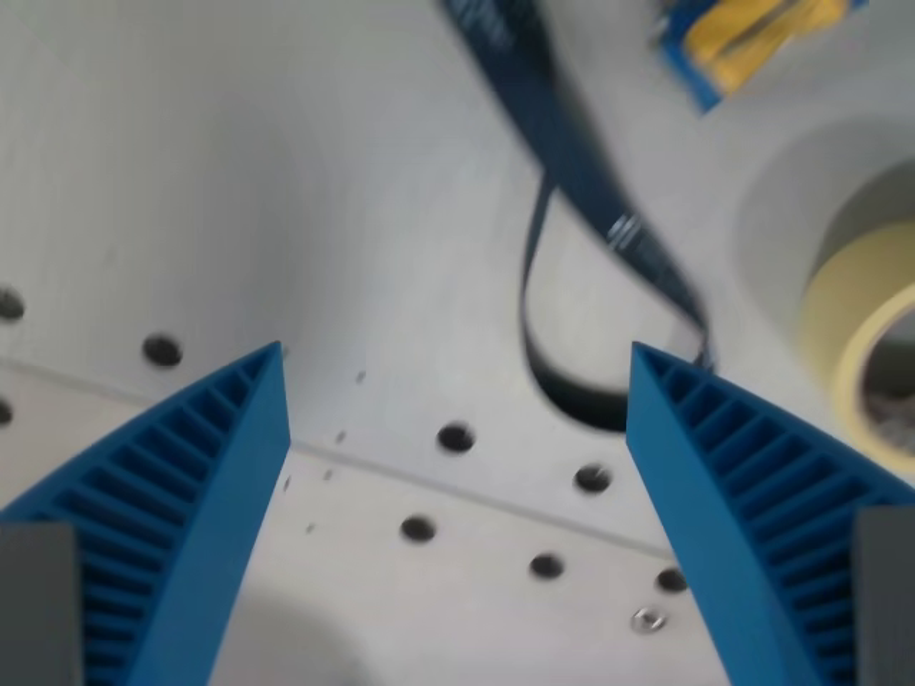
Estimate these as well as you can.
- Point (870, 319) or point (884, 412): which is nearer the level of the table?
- point (884, 412)
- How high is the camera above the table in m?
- roughly 0.339 m
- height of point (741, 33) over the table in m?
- roughly 0.030 m
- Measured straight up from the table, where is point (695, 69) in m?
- roughly 0.027 m
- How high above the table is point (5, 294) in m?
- roughly 0.000 m
